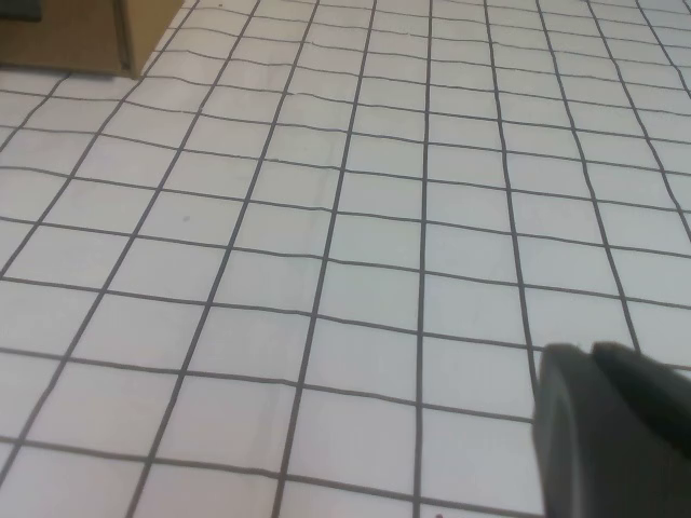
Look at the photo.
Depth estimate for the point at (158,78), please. Roughly 0.440 m from the viewpoint.
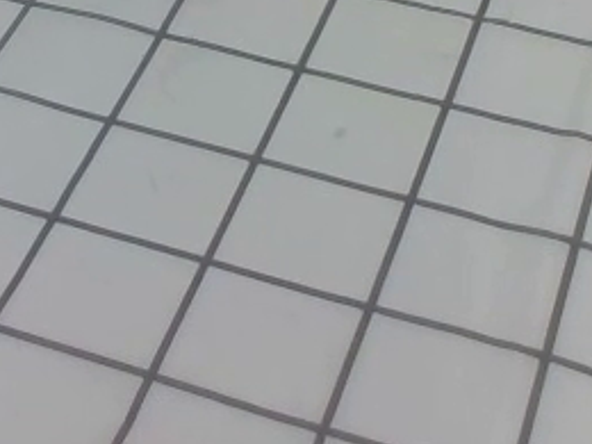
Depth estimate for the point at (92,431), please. Roughly 0.353 m from the viewpoint.
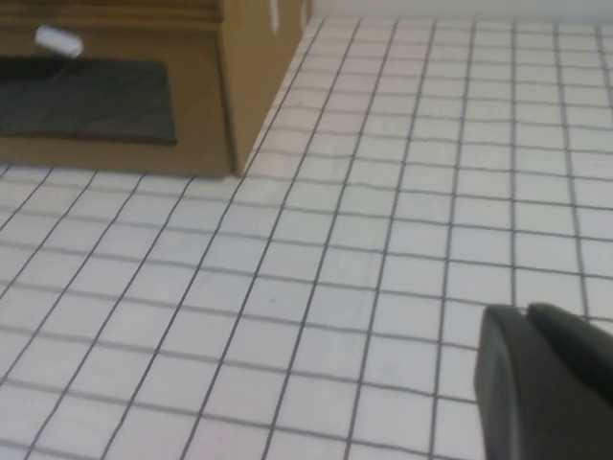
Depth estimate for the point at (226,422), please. Roughly 0.360 m from the viewpoint.
